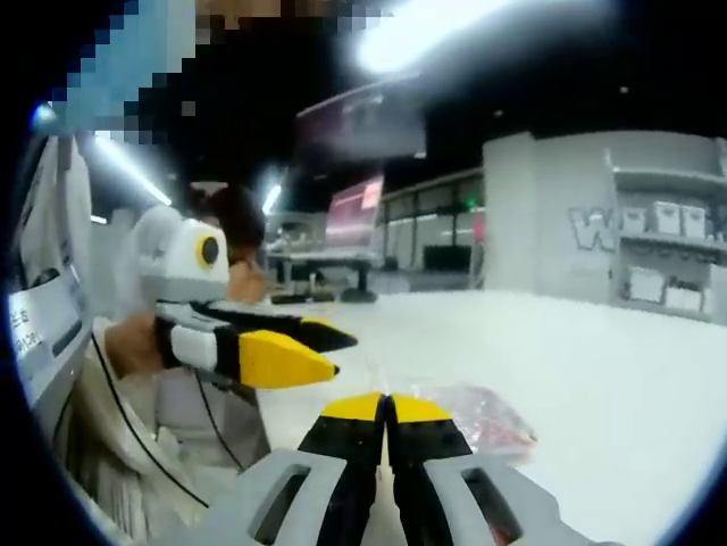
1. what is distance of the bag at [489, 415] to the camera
0.13 m
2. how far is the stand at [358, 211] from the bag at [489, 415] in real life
0.75 m
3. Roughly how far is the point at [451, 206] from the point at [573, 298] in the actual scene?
2.60 m
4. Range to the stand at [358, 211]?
0.79 m
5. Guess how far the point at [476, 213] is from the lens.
3.57 m
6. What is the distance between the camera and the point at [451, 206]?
3.93 m
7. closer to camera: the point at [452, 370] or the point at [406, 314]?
the point at [452, 370]
